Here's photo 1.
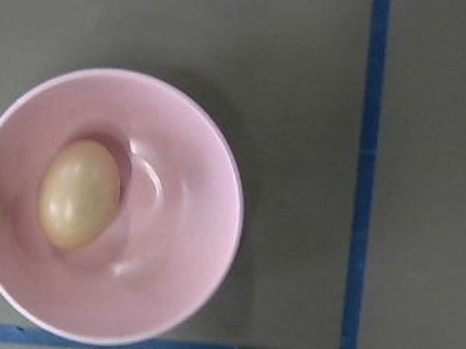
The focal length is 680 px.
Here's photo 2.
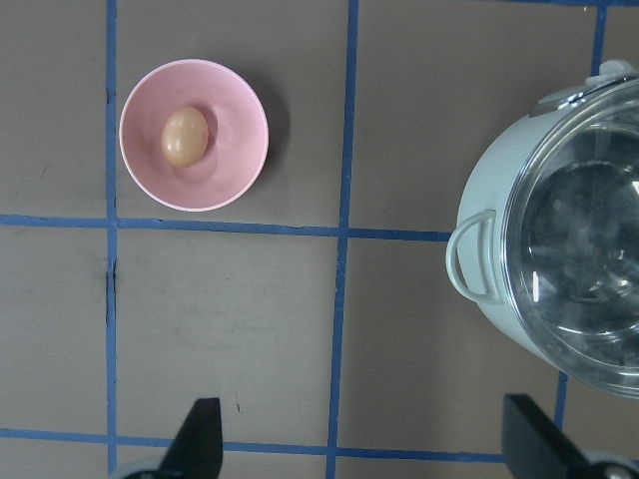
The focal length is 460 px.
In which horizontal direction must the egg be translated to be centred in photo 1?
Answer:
Right.
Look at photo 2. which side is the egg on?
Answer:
Left.
